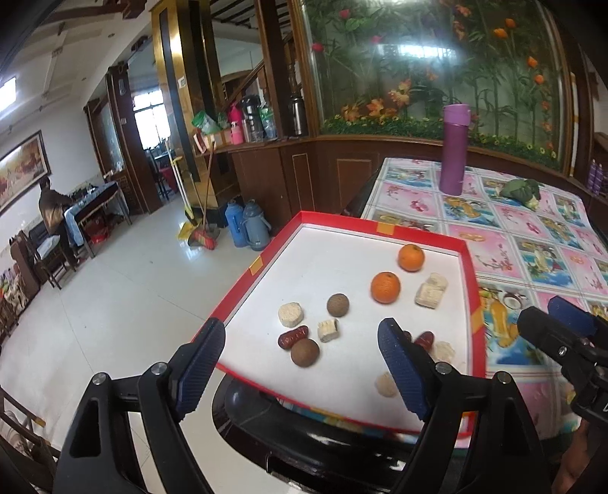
How far off is the point at [133, 228] from the point at [281, 75]?
A: 1.50 meters
B: 2.84 meters
C: 5.38 meters
-> B
Which one's nearer, the point at [133, 228] or the point at [225, 128]?
A: the point at [225, 128]
B: the point at [133, 228]
-> A
What is the distance between the camera and the point at [281, 75]?
A: 0.67 meters
B: 1.27 meters
-> B
Depth of the point at [267, 70] from the viewer?
A: 1.20 meters
B: 1.81 meters
-> A
How far is the point at [496, 242] away from the point at [263, 185]?
A: 0.95 meters
B: 1.54 meters
C: 2.48 meters
-> B
Distance, the point at [151, 307] to the point at [225, 128]?
A: 5.33 meters
B: 2.83 meters
C: 1.51 meters
-> C
Work out how far the point at [263, 185] is from the camera's viewpoint.
A: 1.62 meters
B: 0.78 meters
-> A
Is the separation between the point at [151, 307] and the camera under 1 meter?
A: Yes
B: No
-> B
